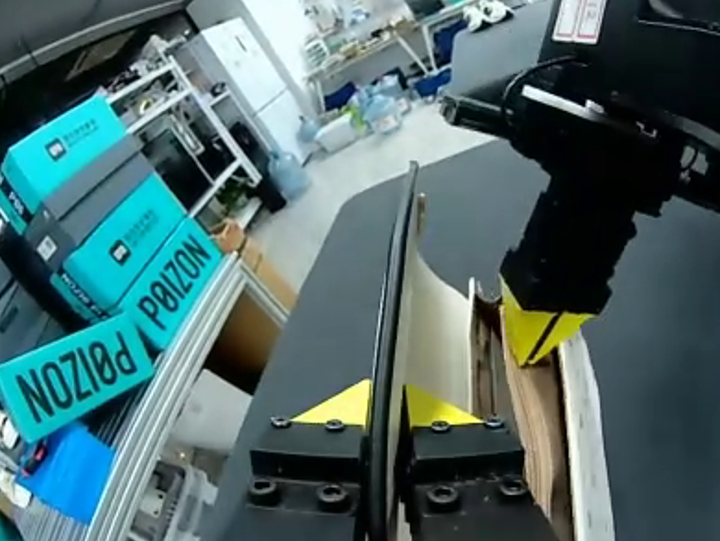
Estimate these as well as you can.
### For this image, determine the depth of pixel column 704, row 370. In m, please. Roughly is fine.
0.21 m

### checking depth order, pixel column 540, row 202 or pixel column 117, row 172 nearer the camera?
Pixel column 540, row 202

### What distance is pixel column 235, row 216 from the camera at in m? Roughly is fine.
3.80 m

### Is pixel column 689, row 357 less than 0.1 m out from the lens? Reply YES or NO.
NO

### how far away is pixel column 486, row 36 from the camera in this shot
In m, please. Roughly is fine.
1.44 m

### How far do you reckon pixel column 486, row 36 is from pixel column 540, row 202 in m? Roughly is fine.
1.72 m

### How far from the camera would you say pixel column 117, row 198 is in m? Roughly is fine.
0.80 m

